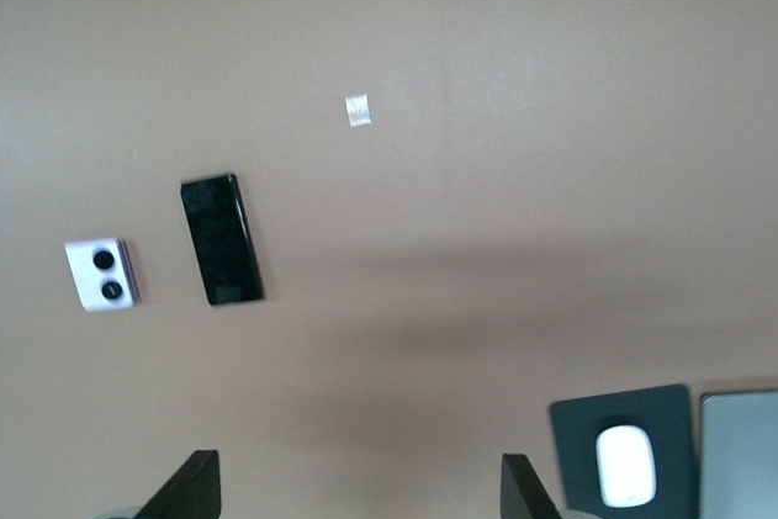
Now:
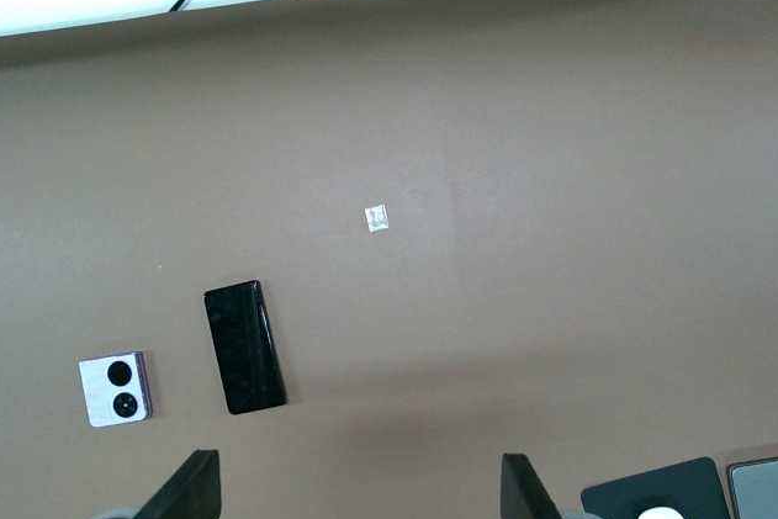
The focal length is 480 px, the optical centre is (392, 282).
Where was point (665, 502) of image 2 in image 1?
[631, 421]
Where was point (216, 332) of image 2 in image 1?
[193, 224]
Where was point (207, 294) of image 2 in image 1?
[183, 186]
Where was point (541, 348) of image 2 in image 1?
[525, 262]
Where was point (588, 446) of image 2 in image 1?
[562, 363]
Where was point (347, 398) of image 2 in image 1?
[323, 299]
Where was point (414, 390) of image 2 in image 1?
[390, 295]
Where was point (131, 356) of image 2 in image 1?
[113, 244]
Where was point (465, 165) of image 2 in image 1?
[459, 52]
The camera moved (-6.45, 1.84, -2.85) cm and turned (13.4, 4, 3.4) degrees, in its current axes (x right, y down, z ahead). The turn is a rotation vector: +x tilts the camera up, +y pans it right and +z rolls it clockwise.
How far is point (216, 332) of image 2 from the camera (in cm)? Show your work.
Match in image 1: (193, 224)
Lens distortion: small
Without the rotation = (193, 224) rotated by (-13.4, -4, -3.4) degrees = (152, 350)
Parallax in x = 152 - 216 = -64 px
Pixels from centre = 152 - 392 = -240 px
Depth = (focal length × move right - pixels from centre × move ahead) / parallax = (480 × (-6.45) - (-240) × (-2.85)) / (-64) = (-3096 - 684) / (-64) = -3780 / (-64) = 59.1 cm
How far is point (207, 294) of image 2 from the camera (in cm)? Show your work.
Match in image 1: (183, 186)
Lens distortion: small
Without the rotation = (183, 186) rotated by (-13.4, -4, -3.4) degrees = (143, 312)
Parallax in x = 143 - 207 = -64 px
Pixels from centre = 143 - 392 = -249 px
Depth = (focal length × move right - pixels from centre × move ahead) / parallax = (480 × (-6.45) - (-249) × (-2.85)) / (-64) = (-3096 - 709.65) / (-64) = -3805.65 / (-64) = 59.5 cm
